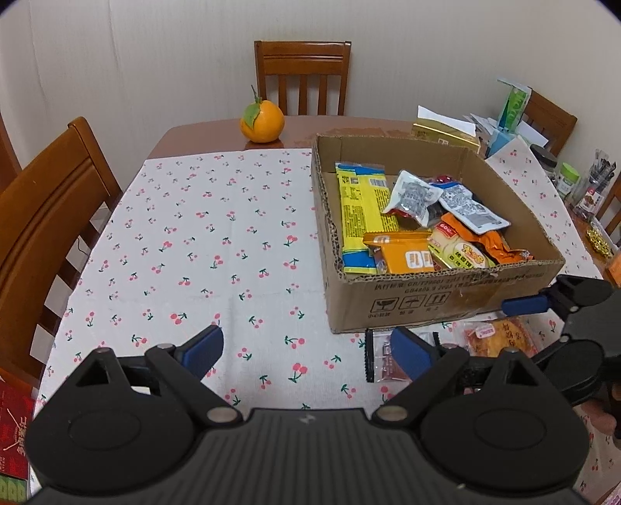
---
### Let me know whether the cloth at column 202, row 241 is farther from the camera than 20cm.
yes

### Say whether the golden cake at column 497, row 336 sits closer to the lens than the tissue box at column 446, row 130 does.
yes

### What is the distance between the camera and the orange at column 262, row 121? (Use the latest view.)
approx. 44.6cm

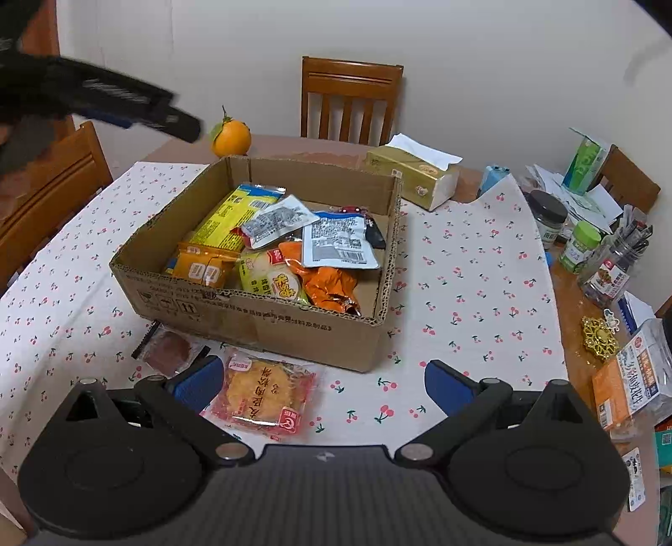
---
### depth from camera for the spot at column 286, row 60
approx. 101.3cm

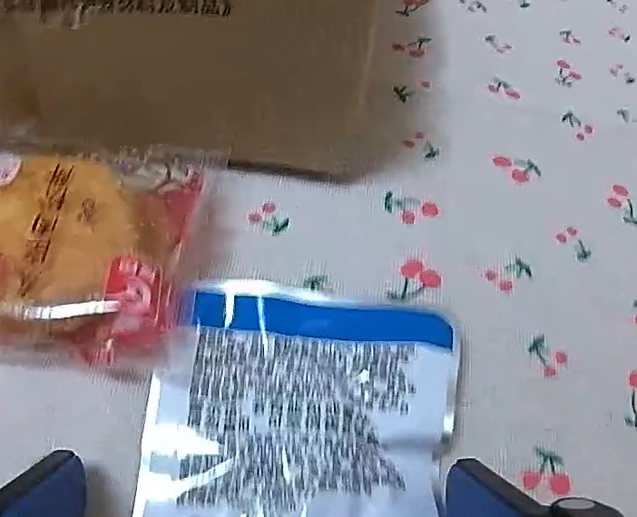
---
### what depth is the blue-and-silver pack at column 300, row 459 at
approx. 15.4cm

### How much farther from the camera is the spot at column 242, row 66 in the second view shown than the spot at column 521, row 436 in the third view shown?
88.7cm

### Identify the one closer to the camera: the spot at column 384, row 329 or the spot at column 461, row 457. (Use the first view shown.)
the spot at column 461, row 457

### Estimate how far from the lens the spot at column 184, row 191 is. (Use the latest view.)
approx. 18.4cm

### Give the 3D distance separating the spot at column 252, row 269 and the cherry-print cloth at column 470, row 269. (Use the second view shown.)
approx. 26.8cm

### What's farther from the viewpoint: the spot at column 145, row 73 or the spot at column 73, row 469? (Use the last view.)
the spot at column 145, row 73

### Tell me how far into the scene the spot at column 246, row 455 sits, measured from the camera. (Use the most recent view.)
approx. 15.4cm

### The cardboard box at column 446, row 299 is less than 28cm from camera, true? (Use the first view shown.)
yes

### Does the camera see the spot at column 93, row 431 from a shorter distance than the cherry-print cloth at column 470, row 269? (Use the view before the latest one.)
yes

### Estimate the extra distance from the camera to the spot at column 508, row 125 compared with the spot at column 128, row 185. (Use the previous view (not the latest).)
approx. 49.5cm

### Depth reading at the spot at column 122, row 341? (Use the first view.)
approx. 22.8cm

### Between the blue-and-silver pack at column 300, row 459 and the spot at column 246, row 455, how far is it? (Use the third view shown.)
approx. 1.3cm

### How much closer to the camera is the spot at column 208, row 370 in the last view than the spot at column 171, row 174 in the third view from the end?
25.2cm

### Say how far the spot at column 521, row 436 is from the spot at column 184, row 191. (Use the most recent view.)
approx. 11.2cm

